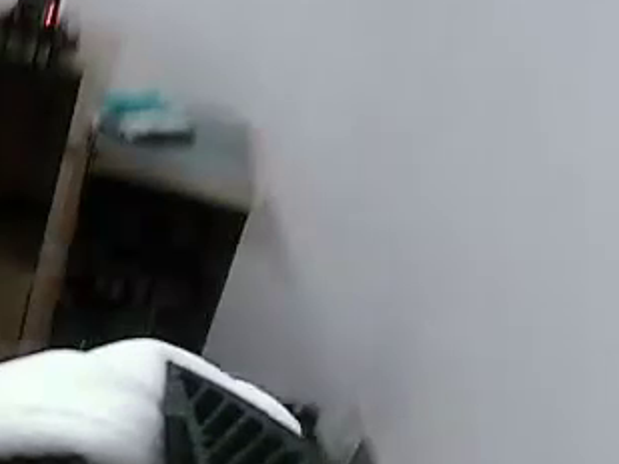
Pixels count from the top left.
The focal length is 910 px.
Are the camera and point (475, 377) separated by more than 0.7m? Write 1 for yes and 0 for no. 1
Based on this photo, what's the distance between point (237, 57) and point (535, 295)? 0.81m
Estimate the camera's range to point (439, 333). 1.44m
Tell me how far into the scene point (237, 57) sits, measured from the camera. 1.77m
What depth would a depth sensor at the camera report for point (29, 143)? 1.24m
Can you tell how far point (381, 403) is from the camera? 1.60m
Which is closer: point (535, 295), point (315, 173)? Point (535, 295)
